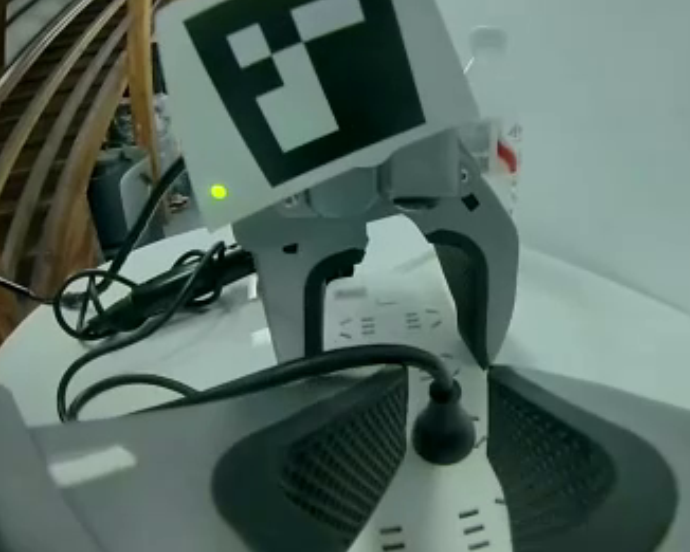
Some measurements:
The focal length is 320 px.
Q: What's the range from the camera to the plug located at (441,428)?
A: About 11.5 cm.
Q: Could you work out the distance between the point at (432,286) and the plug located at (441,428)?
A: About 13.6 cm.
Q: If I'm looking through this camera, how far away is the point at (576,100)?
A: About 22.9 cm.
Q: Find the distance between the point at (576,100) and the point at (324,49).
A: About 29.1 cm.
